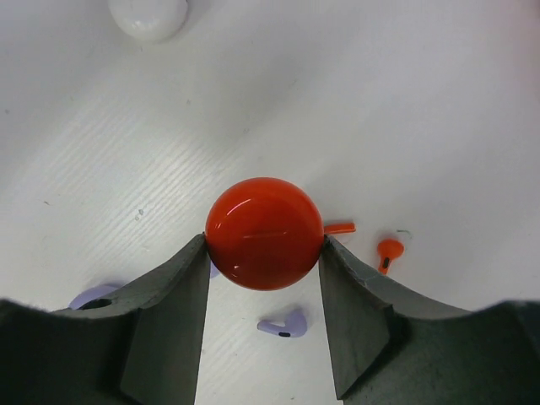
Does the round red charging case @ <264, 234> fall at a range of less than 270 millimeters from the camera? (yes/no) yes
Work out how far pixel <248, 40> is from the round red charging case @ <264, 234>. Use a full sentence. The distance separating pixel <248, 40> and the round red charging case @ <264, 234> is roughly 149 millimeters.
Depth-wise, how much farther is pixel <110, 177> than pixel <142, 372>? Use a full sentence. Subtracting the depth of pixel <142, 372> from that of pixel <110, 177> gives 159 millimeters.
I need to know if pixel <320, 202> is closer than 500 millimeters to the camera. (yes/no) yes
